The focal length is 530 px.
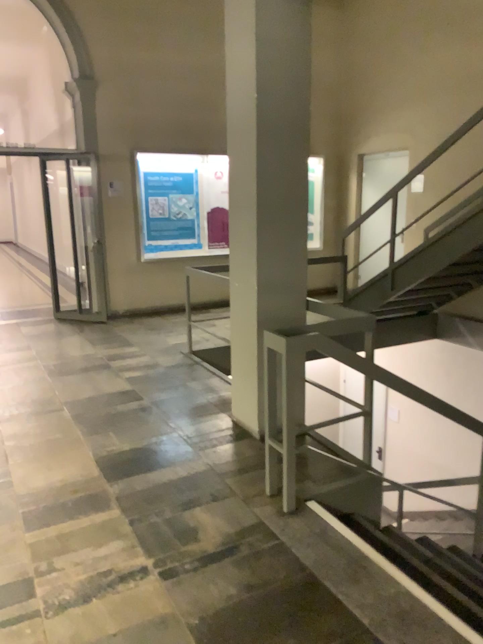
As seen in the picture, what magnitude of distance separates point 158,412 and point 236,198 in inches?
66.5

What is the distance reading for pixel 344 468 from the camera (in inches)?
112

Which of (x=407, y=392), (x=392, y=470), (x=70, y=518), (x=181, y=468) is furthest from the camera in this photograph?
(x=392, y=470)

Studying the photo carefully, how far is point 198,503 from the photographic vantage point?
8.91 feet

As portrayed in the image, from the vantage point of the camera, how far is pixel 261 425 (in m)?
3.33

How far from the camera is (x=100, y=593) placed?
210cm

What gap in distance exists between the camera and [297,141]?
3.17 m

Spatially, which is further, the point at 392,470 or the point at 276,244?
the point at 392,470

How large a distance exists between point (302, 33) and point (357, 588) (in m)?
2.88

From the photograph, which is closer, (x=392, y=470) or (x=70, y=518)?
(x=70, y=518)

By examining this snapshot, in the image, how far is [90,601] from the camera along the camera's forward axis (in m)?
2.06

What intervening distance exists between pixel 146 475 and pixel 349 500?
1.15 m

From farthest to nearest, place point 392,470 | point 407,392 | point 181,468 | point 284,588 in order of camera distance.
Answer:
point 392,470, point 181,468, point 407,392, point 284,588

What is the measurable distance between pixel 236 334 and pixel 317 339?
0.96 m

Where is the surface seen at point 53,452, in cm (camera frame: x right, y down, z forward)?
(-117, 86, 329)

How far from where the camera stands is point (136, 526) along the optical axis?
253 cm

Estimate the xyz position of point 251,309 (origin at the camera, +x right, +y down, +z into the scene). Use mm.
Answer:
(71, -35, 3346)

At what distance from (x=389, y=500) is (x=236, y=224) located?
211cm

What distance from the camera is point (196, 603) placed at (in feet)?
6.68

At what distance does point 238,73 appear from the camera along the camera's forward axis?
3027 millimetres

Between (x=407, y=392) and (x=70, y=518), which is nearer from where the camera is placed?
(x=70, y=518)

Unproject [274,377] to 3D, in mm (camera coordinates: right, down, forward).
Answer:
(179, 331, 2789)

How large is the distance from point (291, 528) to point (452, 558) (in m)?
0.97
